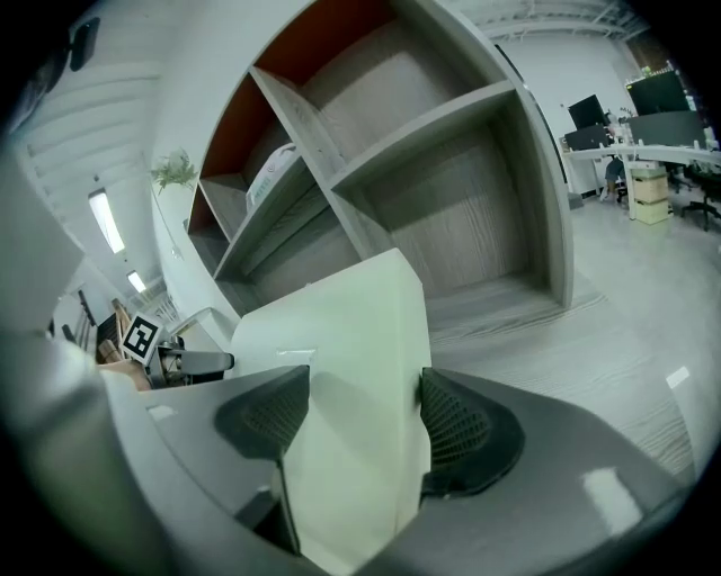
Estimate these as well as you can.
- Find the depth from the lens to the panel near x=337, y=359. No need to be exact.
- 9 cm.
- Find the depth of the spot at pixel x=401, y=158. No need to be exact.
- 22 cm.
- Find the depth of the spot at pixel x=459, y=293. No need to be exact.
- 32 cm.
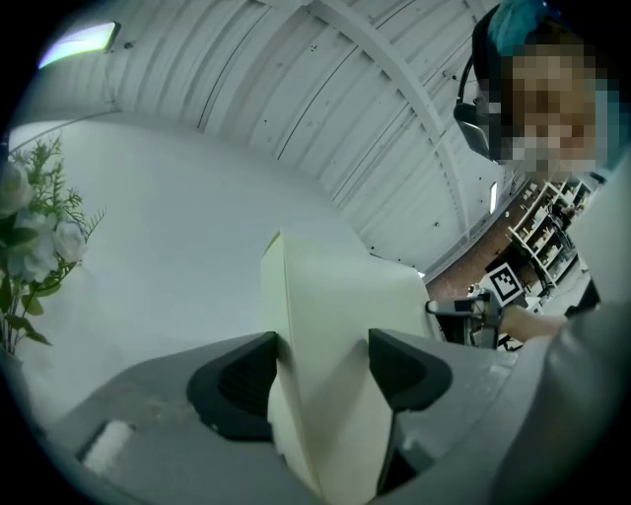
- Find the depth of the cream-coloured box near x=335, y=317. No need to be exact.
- 11 cm.
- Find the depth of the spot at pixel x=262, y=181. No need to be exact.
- 63 cm.
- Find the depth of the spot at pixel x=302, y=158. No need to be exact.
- 121 cm.
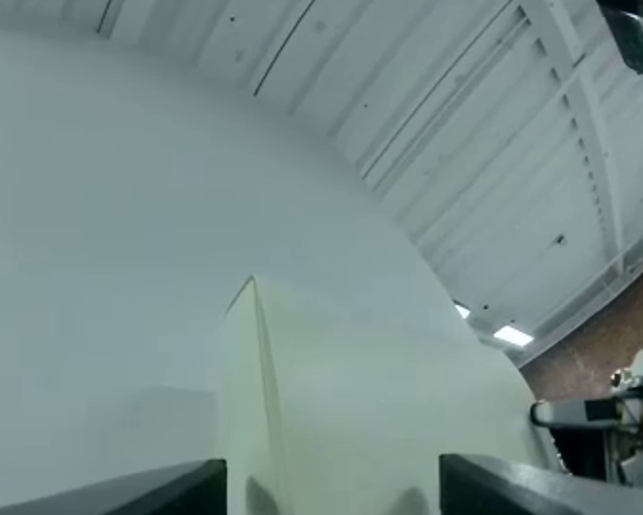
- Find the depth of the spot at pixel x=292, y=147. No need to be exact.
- 84 cm.
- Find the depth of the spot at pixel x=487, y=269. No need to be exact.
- 256 cm.
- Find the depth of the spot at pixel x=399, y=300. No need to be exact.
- 47 cm.
